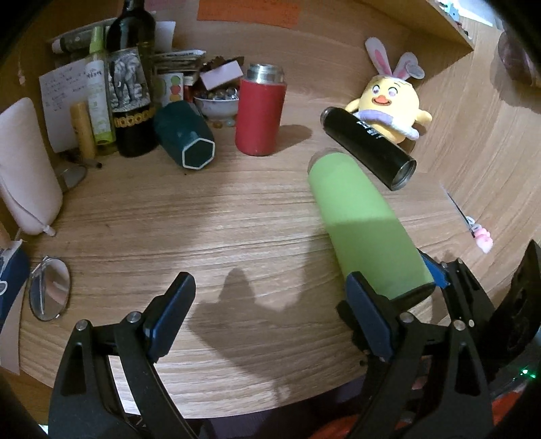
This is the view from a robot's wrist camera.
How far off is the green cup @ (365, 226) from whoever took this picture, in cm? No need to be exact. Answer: Looks like 14 cm.
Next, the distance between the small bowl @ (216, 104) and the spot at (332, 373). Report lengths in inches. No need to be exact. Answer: roughly 15 in
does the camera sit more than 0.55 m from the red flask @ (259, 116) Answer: no
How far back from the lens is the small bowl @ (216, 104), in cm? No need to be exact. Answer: That's 31 cm.
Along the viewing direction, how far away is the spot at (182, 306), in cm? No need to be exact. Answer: 9 cm, roughly.
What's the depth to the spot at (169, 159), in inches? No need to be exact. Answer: It's 10 in away.
